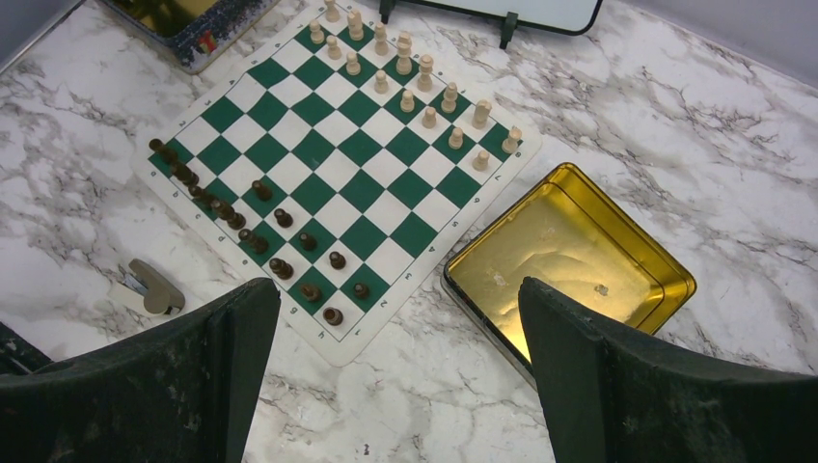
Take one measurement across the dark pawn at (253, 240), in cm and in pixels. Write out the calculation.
Real size ≈ 3.1 cm
Opposite edges: (241, 230), (265, 250)
Size in pixels = √((265 - 241)² + (250 - 230)²) = 31 px
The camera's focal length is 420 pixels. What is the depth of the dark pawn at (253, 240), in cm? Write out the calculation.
Depth = focal length · real size / size in pixels = 420 · 3.1 / 31 = 42.0 cm
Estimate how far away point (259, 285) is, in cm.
13.4
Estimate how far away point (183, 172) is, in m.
0.433
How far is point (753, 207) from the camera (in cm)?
45.8
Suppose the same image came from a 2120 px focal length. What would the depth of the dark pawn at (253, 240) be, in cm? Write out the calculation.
Depth = focal length · real size / size in pixels = 2120 · 3.1 / 31 = 212.0 cm
